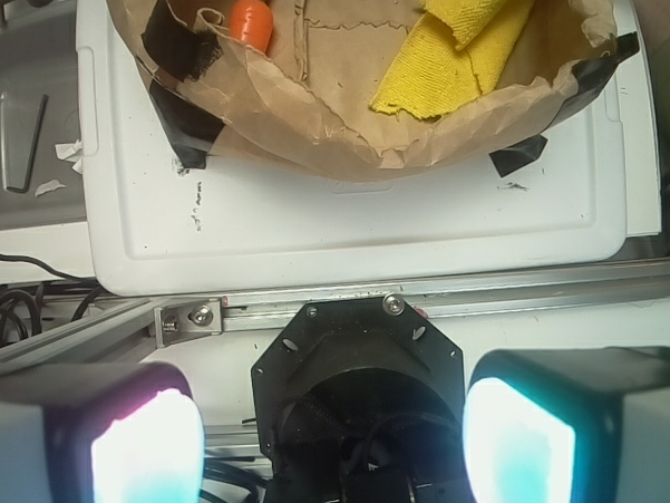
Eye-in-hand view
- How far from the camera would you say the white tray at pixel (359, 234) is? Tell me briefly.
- Seen from the camera, the white tray at pixel (359, 234) lies at a depth of 26.1cm.
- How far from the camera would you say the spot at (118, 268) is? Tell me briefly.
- Seen from the camera, the spot at (118, 268) lies at a depth of 25.5cm.
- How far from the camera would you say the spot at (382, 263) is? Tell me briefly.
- Seen from the camera, the spot at (382, 263) lies at a depth of 26.0cm.
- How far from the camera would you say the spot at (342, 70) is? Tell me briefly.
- Seen from the camera, the spot at (342, 70) lies at a depth of 24.7cm.
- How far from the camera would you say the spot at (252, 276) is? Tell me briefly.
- Seen from the camera, the spot at (252, 276) lies at a depth of 25.8cm.
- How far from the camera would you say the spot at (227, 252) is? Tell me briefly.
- Seen from the camera, the spot at (227, 252) lies at a depth of 25.8cm.
